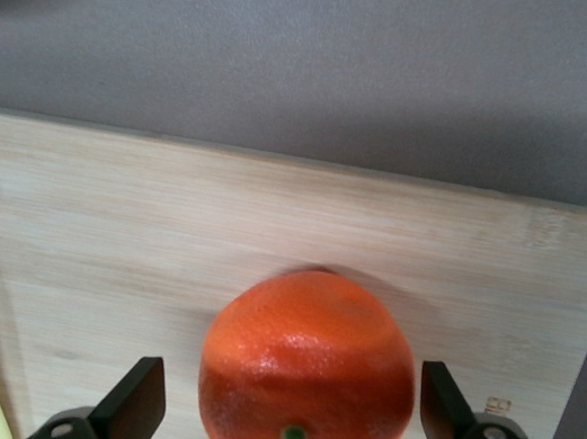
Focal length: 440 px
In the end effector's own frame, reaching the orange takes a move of 7 mm to the right, 19 mm up and 34 mm back.
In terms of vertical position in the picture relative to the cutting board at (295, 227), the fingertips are further down.
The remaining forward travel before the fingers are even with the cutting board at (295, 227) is 13 mm.
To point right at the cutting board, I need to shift 0 mm to the right and 58 mm up.
